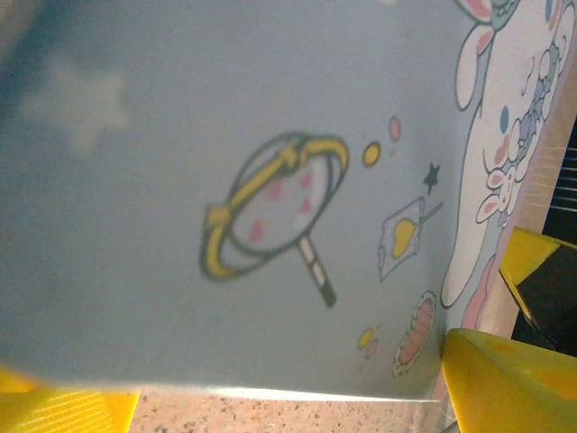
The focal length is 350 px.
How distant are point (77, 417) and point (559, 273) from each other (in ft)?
0.828

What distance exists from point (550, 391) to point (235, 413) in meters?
0.125

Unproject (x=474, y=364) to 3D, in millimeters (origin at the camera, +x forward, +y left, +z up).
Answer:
(78, -42, -33)

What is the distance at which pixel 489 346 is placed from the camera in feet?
0.252

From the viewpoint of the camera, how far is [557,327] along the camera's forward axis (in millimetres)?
214

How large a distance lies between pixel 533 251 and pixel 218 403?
0.205 metres

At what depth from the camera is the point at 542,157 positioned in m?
0.478

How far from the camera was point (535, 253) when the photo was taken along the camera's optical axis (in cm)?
21.8

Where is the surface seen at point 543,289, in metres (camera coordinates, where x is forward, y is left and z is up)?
(0.216, -0.158, -0.045)

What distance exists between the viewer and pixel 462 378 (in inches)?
3.28

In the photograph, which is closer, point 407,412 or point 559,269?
point 559,269

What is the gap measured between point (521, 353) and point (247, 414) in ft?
0.403

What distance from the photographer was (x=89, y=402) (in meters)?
0.070

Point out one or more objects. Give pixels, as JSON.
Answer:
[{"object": "tin lid", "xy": [225, 180]}]

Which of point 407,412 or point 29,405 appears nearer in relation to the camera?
point 29,405

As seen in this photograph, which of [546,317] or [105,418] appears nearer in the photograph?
[105,418]

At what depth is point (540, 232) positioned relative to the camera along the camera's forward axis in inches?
22.97

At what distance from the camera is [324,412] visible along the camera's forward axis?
0.204m
